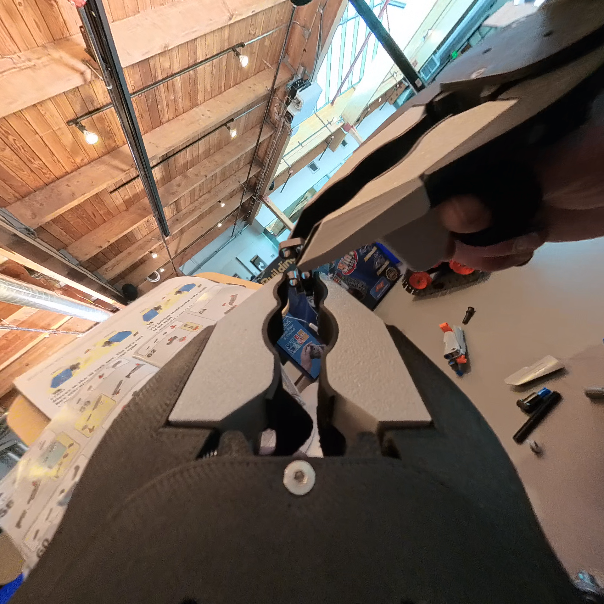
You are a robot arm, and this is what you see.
Query: camera to the surface at column 507, row 299 longer than camera to the surface at column 451, row 187?
Options: No | Yes
Result: Yes
Query: What is the depth value of the surface at column 511, row 349?
Options: 242 mm | 516 mm | 353 mm
Result: 242 mm
Query: what's the real distance the surface at column 336, row 181 to the surface at column 109, row 245
Options: 5644 mm | 1219 mm | 12147 mm | 2623 mm
Result: 5644 mm
Query: Depth comparison between the surface at column 81, row 377 and the surface at column 336, row 181: which is farther?
Options: the surface at column 336, row 181 | the surface at column 81, row 377
Result: the surface at column 81, row 377
Query: What's the camera depth reading for the surface at column 109, row 245?
Options: 7466 mm | 12367 mm | 4507 mm | 20486 mm
Result: 4507 mm
